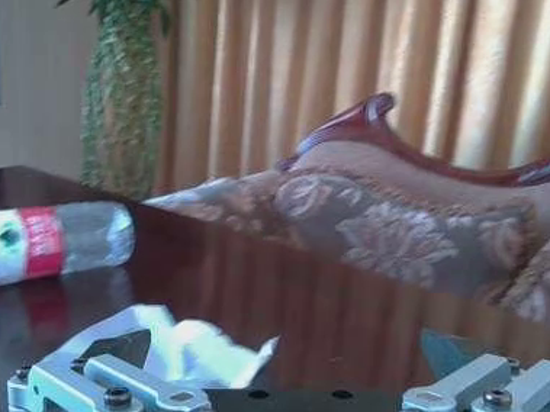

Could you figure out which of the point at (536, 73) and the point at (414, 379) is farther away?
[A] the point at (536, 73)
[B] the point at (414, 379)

[A] the point at (536, 73)

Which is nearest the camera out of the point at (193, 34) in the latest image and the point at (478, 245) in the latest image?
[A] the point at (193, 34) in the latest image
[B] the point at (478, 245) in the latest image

[B] the point at (478, 245) in the latest image

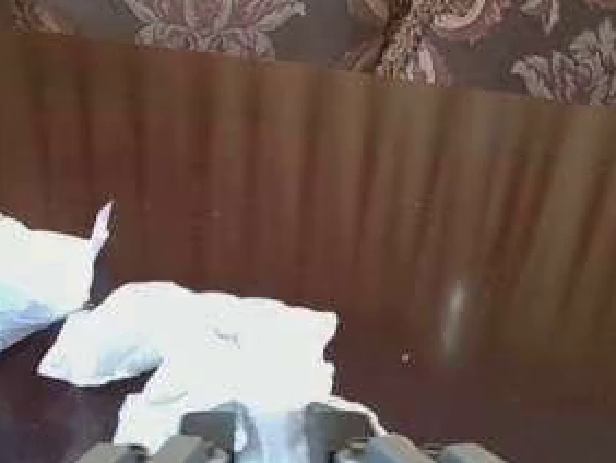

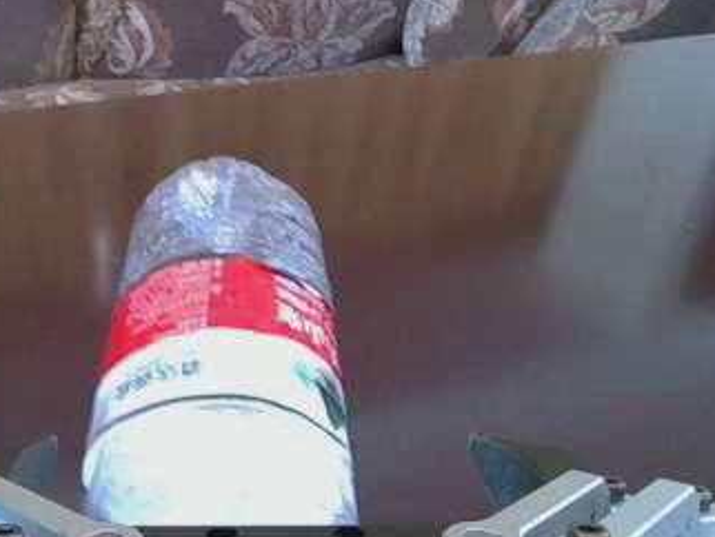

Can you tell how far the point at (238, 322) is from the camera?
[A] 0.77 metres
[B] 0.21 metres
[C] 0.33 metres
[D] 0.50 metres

[B] 0.21 metres

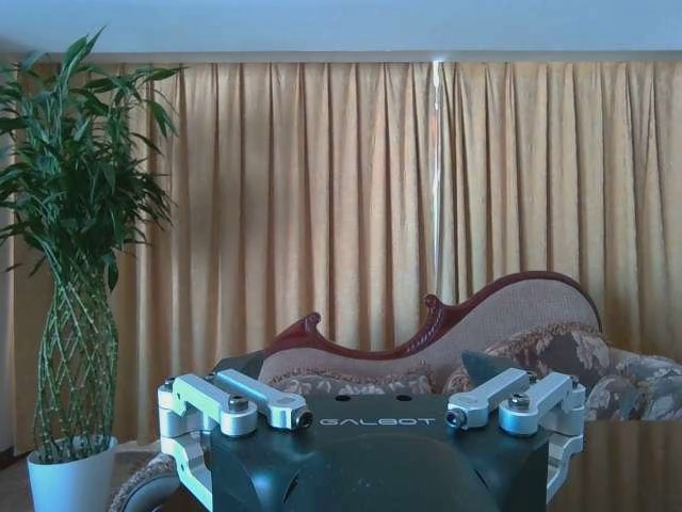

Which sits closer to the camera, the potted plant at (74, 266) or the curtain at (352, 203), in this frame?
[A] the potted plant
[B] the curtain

[A] the potted plant

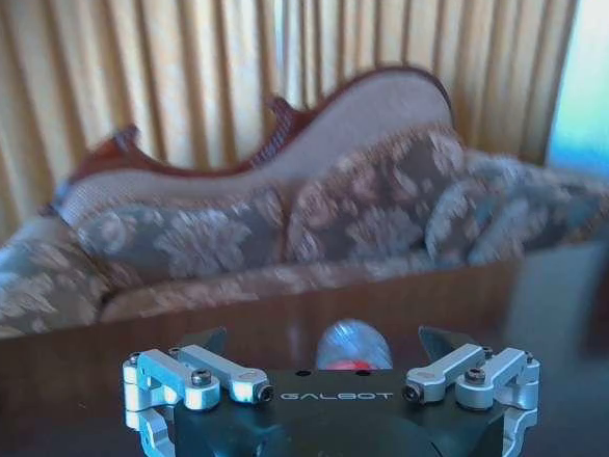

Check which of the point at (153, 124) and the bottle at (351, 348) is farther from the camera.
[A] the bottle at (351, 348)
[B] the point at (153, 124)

[B] the point at (153, 124)

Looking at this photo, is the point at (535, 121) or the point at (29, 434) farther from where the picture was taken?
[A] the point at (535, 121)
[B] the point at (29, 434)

[A] the point at (535, 121)

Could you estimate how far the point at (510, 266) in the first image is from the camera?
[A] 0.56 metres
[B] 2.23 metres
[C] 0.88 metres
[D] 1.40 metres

[D] 1.40 metres

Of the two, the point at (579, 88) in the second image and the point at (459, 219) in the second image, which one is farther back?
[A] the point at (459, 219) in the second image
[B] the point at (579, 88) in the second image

[B] the point at (579, 88) in the second image

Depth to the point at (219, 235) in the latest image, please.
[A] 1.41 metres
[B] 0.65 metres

[A] 1.41 metres

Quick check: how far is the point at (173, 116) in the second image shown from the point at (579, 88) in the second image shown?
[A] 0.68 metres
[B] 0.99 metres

[B] 0.99 metres

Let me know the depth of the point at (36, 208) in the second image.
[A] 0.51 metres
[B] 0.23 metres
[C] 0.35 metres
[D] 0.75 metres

[C] 0.35 metres

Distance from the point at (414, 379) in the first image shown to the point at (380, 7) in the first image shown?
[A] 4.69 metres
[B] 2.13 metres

[B] 2.13 metres

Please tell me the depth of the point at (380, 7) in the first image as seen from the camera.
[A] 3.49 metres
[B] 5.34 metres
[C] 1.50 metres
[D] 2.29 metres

[D] 2.29 metres

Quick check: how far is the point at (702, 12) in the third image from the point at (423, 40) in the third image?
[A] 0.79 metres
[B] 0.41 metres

[B] 0.41 metres

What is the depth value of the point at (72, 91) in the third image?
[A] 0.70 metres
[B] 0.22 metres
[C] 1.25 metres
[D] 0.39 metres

[C] 1.25 metres

